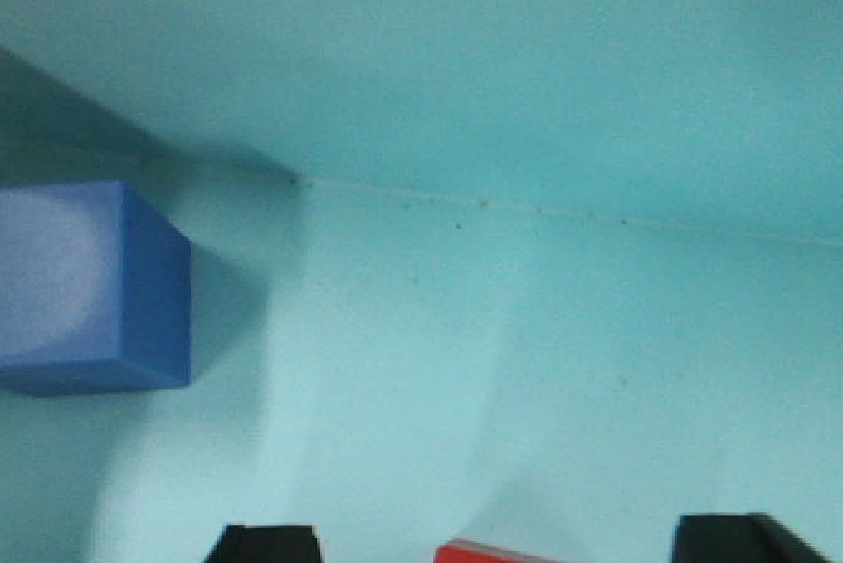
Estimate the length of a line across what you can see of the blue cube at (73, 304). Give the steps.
Actual size ≈ 4.5 cm
Opposite edges: (73, 185), (73, 392)
Size in pixels = 392 - 185 = 207 px
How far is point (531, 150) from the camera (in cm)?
17.0
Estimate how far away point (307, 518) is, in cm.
18.6
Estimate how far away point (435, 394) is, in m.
0.19
